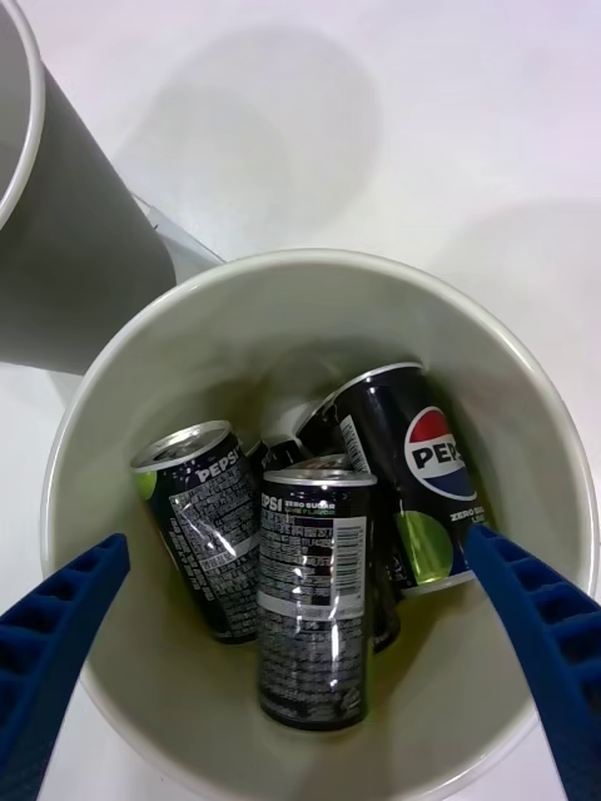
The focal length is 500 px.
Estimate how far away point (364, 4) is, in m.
0.468
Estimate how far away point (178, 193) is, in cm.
46.3
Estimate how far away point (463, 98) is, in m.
0.444
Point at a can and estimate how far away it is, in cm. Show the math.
Location: (314, 596)
Opposite edges: (258, 589), (371, 595)
Apparent size = sqrt((371 - 258)**2 + (595 - 589)**2) = 113 px
True size ~ 4.9 cm
Depth = focal length * true size / apparent size = 500 * 4.9 / 113 = 21.7 cm
